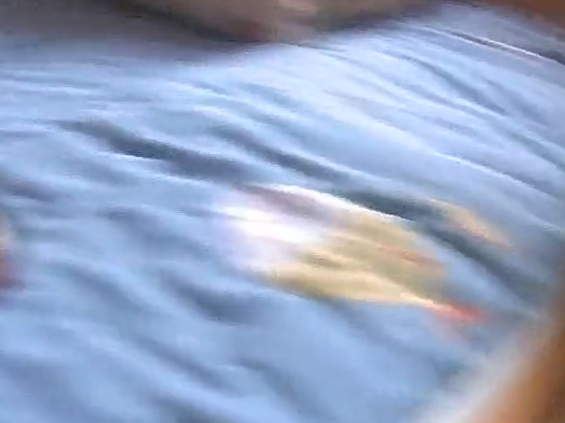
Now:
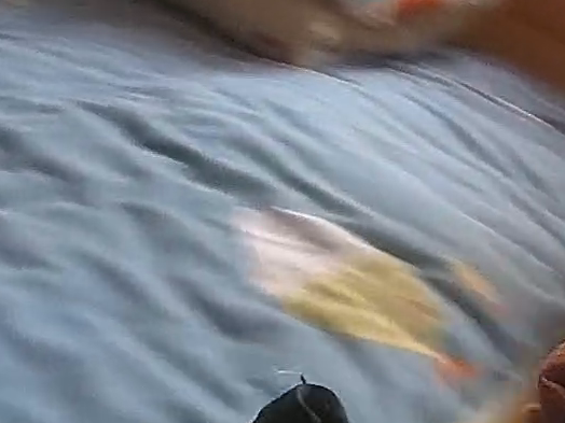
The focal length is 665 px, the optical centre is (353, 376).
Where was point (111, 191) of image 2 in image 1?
[88, 200]
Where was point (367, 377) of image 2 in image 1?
[364, 338]
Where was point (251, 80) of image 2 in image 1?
[227, 66]
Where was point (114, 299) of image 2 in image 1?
[96, 304]
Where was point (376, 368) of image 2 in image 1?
[374, 328]
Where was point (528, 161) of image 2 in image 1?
[524, 97]
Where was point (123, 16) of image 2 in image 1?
[95, 30]
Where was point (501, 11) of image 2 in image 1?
out of view
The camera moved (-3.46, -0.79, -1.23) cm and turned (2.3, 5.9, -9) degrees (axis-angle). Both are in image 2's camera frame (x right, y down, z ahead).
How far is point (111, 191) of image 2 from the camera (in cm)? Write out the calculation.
In image 1: (88, 200)
Lens distortion: too large to triangulate
Depth by eye ≈ 36.5 cm
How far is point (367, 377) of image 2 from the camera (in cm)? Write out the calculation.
In image 1: (364, 338)
Lens distortion: small
Without the rotation = (364, 338) rotated by (-2.3, -5.9, 9) degrees = (299, 361)
Shift in x = 299 - 367 = -68 px
Pixels from centre = 299 - 353 = -54 px
Depth = (focal length × move right - pixels from centre × move ahead) / shift = (665 × (-3.46) - (-54) × (-1.23)) / (-68) = (-2300.9 - 66.42) / (-68) = -2367.32 / (-68) = 34.8 cm
